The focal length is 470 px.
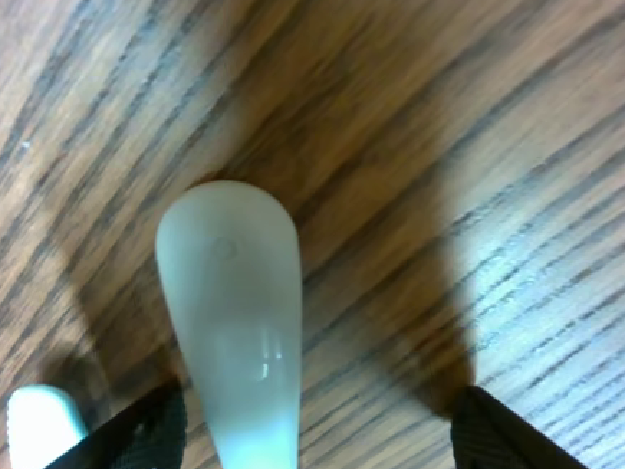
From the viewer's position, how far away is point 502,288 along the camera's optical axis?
0.08m

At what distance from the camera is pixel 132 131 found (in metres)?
0.07

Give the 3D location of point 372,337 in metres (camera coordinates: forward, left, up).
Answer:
(0.088, -0.011, -0.019)

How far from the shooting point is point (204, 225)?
0.235 ft

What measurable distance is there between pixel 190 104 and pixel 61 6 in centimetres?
2.0

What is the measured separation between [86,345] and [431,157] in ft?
0.23

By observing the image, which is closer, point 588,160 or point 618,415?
point 588,160

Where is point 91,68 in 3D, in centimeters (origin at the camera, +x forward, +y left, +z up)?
(6.6, 3.1, 2.3)

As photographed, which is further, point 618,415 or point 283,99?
point 618,415

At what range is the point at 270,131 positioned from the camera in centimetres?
7.0

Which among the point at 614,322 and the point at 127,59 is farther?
the point at 614,322

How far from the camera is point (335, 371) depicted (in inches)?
3.61

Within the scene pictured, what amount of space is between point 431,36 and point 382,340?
0.174 ft

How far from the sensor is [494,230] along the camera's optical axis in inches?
3.09

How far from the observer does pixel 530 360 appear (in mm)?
92

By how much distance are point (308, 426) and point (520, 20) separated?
0.274ft

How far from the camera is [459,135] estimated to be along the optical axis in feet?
0.23

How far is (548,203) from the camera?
7.7 centimetres

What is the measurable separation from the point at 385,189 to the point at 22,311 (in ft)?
0.22

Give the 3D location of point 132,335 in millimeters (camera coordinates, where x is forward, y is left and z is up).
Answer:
(86, 33, -19)
